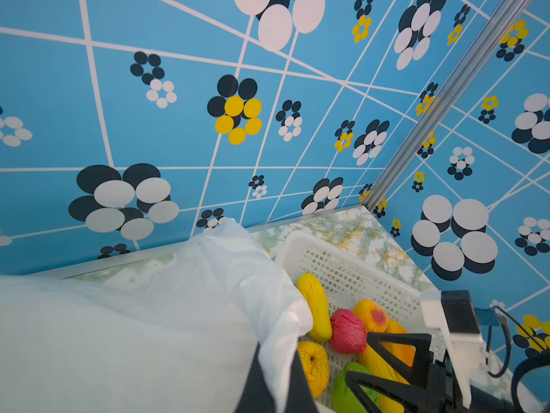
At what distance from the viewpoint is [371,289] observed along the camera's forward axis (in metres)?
0.514

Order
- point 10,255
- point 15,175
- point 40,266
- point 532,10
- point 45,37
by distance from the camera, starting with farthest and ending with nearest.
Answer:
point 532,10 → point 40,266 → point 10,255 → point 15,175 → point 45,37

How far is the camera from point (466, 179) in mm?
636

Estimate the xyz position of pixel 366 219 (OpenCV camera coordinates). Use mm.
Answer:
(295, 38, 779)

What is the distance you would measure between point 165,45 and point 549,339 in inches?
36.29

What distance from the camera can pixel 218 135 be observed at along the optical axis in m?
0.409

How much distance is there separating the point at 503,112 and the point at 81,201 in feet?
2.878

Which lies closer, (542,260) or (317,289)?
(317,289)

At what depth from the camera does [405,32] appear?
447 millimetres

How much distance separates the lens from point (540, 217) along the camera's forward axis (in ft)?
1.759

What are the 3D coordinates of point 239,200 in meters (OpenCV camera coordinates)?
(-0.079, -0.015, 0.550)

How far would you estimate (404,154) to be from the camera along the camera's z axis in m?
0.735

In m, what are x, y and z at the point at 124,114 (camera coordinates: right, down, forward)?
(-0.203, -0.116, 0.317)

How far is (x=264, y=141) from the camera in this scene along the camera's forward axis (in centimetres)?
46.8

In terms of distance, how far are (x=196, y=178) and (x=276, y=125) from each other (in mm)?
177

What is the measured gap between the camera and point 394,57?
1.565 feet

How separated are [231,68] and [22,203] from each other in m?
0.341

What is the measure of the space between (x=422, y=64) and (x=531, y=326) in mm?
621

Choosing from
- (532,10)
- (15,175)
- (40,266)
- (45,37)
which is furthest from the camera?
(532,10)

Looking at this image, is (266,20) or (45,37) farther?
(266,20)

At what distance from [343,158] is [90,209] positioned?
553mm

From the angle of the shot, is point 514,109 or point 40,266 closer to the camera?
point 40,266

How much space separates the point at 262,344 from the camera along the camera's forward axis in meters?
0.085
